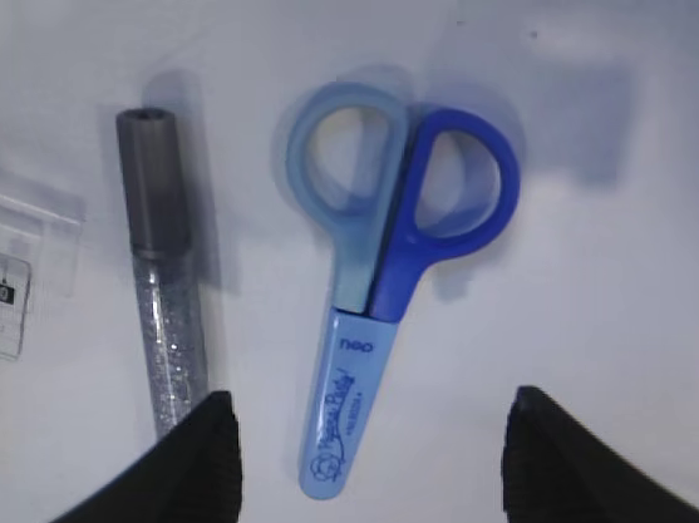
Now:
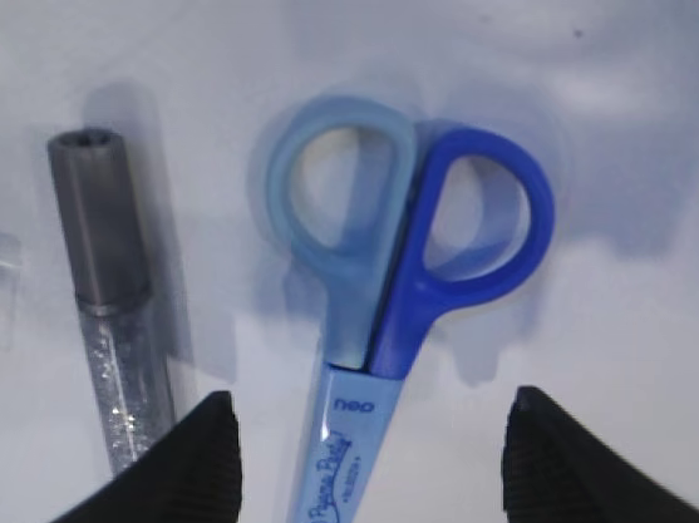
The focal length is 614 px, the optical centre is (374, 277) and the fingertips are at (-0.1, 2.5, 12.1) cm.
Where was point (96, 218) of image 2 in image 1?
[151, 176]
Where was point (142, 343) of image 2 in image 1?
[182, 285]
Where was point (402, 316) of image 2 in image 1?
[397, 267]
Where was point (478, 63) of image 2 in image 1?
[456, 55]
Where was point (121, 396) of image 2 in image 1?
[163, 331]
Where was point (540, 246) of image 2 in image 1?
[509, 207]
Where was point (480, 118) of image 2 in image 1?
[459, 101]
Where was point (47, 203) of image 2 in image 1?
[112, 165]
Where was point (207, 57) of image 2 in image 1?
[243, 48]
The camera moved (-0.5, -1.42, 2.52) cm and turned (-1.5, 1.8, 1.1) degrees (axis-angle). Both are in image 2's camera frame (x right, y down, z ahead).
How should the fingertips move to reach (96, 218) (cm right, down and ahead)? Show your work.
Match in image 1: (151, 176)
Lens distortion: small
Corrected for the turn = (151, 176) rotated by (1.5, -1.8, -1.1) degrees = (126, 163)
Disparity in y = 163 - 218 = -55 px
Pixels from centre = 163 - 277 = -114 px
Depth = (focal length · move down - pixels from centre · move ahead) / disparity = (614 · (-1.42) - (-114) · 2.52) / (-55) = (-871.88 - (-287.28)) / (-55) = -584.6 / (-55) = 10.6 cm
Right of the camera = (x - centre x) · depth / focal length = (96 - 374) · 10.6 / 614 = -4.8 cm
Down from the camera = (y - centre y) · depth / focal length = (218 - 277) · 10.6 / 614 = -1.0 cm
From the fingertips = (right, down, depth) - fingertips = (-4.8, -1.0, 10.6) - (-0.1, 2.5, 12.1) = (-4.7, -3.5, -1.5) cm
Between the fingers? no
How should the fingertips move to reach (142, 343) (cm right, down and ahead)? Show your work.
Match in image 1: (182, 285)
Lens distortion: small
Corrected for the turn = (182, 285) rotated by (1.5, -1.8, -1.1) degrees = (161, 273)
Disparity in y = 273 - 343 = -70 px
Pixels from centre = 273 - 277 = -4 px
Depth = (focal length · move down - pixels from centre · move ahead) / disparity = (614 · (-1.42) - (-4) · 2.52) / (-70) = (-871.88 - (-10.08)) / (-70) = -861.8 / (-70) = 12.3 cm
Right of the camera = (x - centre x) · depth / focal length = (142 - 374) · 12.3 / 614 = -4.6 cm
Down from the camera = (y - centre y) · depth / focal length = (343 - 277) · 12.3 / 614 = 1.3 cm
From the fingertips = (right, down, depth) - fingertips = (-4.6, 1.3, 12.3) - (-0.1, 2.5, 12.1) = (-4.5, -1.2, 0.2) cm
Between the fingers? maybe
